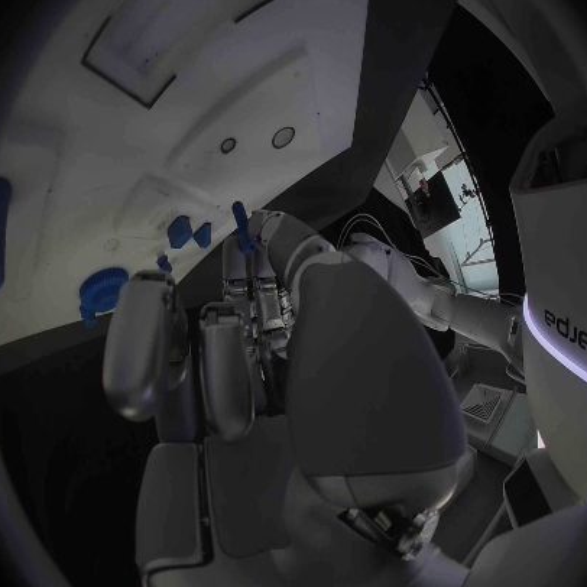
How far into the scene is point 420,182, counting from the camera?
Roughly 124.1cm.
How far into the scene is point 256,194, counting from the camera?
Roughly 21.9cm.
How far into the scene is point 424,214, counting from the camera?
Roughly 135.3cm.
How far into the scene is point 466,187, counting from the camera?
Roughly 188.9cm.
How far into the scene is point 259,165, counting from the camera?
Roughly 16.9cm.
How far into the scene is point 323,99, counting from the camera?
Roughly 13.3cm.
